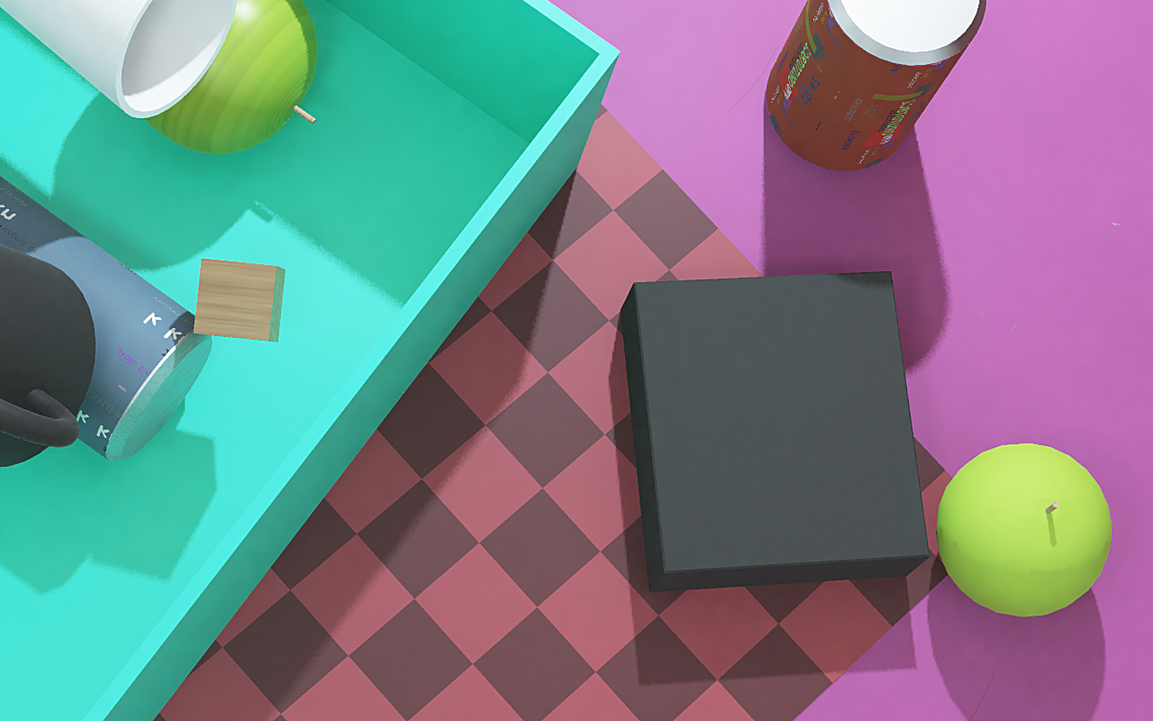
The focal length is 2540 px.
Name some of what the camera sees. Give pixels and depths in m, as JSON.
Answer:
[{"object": "cube", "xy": [240, 300], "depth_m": 0.971}]

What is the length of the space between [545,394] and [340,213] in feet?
0.38

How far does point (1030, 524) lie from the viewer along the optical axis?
3.312 ft

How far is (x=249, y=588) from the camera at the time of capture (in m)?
1.01

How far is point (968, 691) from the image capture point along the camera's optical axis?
1.05 metres

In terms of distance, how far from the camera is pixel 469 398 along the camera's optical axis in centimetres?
106.0

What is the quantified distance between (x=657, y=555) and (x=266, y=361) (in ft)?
0.59

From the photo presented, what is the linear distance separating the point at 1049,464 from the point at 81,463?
0.39m

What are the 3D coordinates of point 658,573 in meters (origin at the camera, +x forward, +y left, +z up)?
(1.024, -0.033, -0.086)

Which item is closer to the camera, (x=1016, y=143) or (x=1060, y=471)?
(x=1060, y=471)

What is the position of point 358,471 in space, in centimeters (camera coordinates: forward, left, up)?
(104.5, 8.9, -4.6)

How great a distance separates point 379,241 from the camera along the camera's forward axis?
1072 mm

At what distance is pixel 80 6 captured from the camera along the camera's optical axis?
0.95 meters

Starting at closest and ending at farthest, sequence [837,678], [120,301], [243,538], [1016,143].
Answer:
[243,538], [120,301], [837,678], [1016,143]

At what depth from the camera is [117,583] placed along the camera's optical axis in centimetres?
101.4

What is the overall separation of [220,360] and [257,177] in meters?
0.08

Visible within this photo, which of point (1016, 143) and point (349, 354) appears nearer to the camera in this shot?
point (349, 354)

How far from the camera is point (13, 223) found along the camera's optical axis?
3.238 ft
